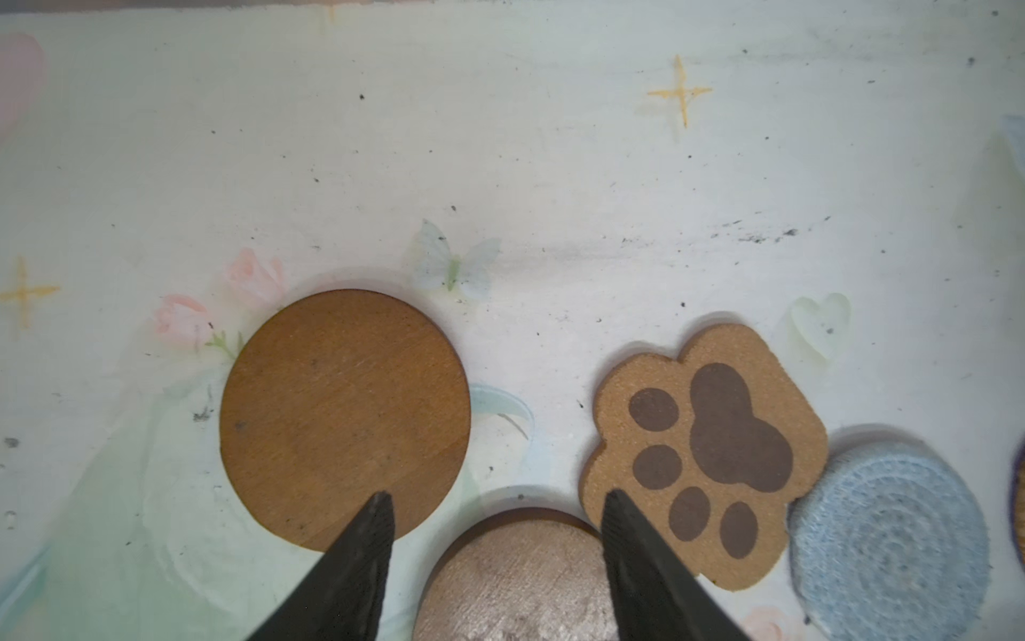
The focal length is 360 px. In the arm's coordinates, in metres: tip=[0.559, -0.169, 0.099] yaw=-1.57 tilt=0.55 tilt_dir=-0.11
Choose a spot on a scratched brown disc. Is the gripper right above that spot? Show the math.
Scratched brown disc: pixel (347, 404)
Spot straight below the gripper: (485, 435)
Gap right in the image ≈ -0.062 m
Gap up in the image ≈ 0.017 m
Image right, in the arm's axes = (cos(yaw), sin(yaw)) = (cos(-1.57), sin(-1.57)) = (0.001, -1.000)
Image up, in the arm's axes = (-sin(yaw), cos(yaw)) = (1.000, 0.001)
Move = gap right × image right + gap up × image up = -0.062 × (0.001, -1.000) + 0.017 × (1.000, 0.001) = (0.017, 0.062) m
Target = tip + move = (0.559, -0.169) + (0.017, 0.062) = (0.576, -0.107) m
Distance to move = √(0.017² + 0.062²) = 0.064 m
Lined up (within 0.02 m)? 0.064 ≥ 0.02, so no
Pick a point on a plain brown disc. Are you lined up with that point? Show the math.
Plain brown disc: pixel (518, 581)
Spot straight below the gripper: (485, 435)
Gap right in the image ≈ 0.015 m
Gap up in the image ≈ -0.059 m
Image right, in the arm's axes = (cos(yaw), sin(yaw)) = (cos(-1.57), sin(-1.57)) = (0.001, -1.000)
Image up, in the arm's axes = (-sin(yaw), cos(yaw)) = (1.000, 0.001)
Move = gap right × image right + gap up × image up = 0.015 × (0.001, -1.000) + (-0.059) × (1.000, 0.001) = (-0.059, -0.015) m
Target = tip + move = (0.559, -0.169) + (-0.059, -0.015) = (0.500, -0.184) m
Distance to move = √((-0.059)² + (-0.015)²) = 0.061 m
Lined up (within 0.02 m)? 0.061 ≥ 0.02, so no
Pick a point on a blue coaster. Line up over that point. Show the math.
Blue coaster: pixel (888, 526)
Spot straight below the gripper: (485, 435)
Gap right in the image ≈ 0.204 m
Gap up in the image ≈ -0.046 m
Image right, in the arm's axes = (cos(yaw), sin(yaw)) = (cos(-1.57), sin(-1.57)) = (0.001, -1.000)
Image up, in the arm's axes = (-sin(yaw), cos(yaw)) = (1.000, 0.001)
Move = gap right × image right + gap up × image up = 0.204 × (0.001, -1.000) + (-0.046) × (1.000, 0.001) = (-0.046, -0.204) m
Target = tip + move = (0.559, -0.169) + (-0.046, -0.204) = (0.513, -0.373) m
Distance to move = √((-0.046)² + (-0.204)²) = 0.209 m
Already lined up (within 0.02 m)? 0.209 ≥ 0.02, so no
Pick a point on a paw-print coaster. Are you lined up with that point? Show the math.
Paw-print coaster: pixel (710, 425)
Spot straight below the gripper: (485, 435)
Gap right in the image ≈ 0.112 m
Gap up in the image ≈ 0.003 m
Image right, in the arm's axes = (cos(yaw), sin(yaw)) = (cos(-1.57), sin(-1.57)) = (0.001, -1.000)
Image up, in the arm's axes = (-sin(yaw), cos(yaw)) = (1.000, 0.001)
Move = gap right × image right + gap up × image up = 0.112 × (0.001, -1.000) + 0.003 × (1.000, 0.001) = (0.003, -0.112) m
Target = tip + move = (0.559, -0.169) + (0.003, -0.112) = (0.562, -0.281) m
Distance to move = √(0.003² + (-0.112)²) = 0.112 m
Lined up (within 0.02 m)? 0.112 ≥ 0.02, so no
